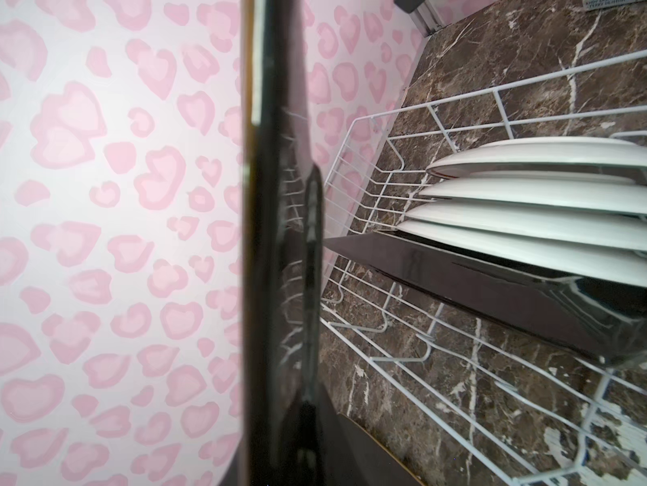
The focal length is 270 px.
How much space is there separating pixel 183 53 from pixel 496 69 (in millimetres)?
519

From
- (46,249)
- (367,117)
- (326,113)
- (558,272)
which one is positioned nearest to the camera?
(558,272)

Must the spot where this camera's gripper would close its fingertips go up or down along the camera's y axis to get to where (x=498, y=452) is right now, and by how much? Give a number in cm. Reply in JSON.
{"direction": "down", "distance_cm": 15.0}

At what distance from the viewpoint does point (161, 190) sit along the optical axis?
0.422 meters

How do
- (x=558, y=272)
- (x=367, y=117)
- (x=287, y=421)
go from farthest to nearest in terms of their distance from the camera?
(x=367, y=117)
(x=558, y=272)
(x=287, y=421)

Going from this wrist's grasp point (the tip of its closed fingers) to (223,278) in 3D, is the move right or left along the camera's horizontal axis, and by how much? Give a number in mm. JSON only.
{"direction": "left", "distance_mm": 179}

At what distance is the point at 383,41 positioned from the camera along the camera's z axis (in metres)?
0.639

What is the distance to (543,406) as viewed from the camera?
29.6 cm

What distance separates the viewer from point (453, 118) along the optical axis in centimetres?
51.8

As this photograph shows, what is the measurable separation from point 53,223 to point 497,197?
1.750ft

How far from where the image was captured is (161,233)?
431 millimetres

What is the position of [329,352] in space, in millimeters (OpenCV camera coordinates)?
(8, 190, 510)

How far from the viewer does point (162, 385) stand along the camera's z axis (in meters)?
0.459

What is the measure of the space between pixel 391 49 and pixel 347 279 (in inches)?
20.12

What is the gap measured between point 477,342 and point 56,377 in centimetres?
59.7

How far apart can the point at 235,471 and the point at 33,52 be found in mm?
534

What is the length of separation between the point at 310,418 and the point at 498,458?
32.9 cm

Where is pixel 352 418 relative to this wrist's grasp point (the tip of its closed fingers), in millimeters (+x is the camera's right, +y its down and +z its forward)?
(53, 202, 335)

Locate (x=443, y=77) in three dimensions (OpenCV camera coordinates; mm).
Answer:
(237, -310, 578)

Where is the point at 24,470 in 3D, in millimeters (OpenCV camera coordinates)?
(-450, 320, 357)

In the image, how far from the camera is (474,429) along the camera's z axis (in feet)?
1.064

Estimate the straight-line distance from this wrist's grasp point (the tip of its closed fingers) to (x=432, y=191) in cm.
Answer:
22.4

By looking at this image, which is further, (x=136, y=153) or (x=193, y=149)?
(x=193, y=149)

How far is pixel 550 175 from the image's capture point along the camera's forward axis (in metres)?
0.206

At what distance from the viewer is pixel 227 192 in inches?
19.00

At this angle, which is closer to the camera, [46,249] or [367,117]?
[46,249]

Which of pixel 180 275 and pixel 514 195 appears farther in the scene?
pixel 180 275
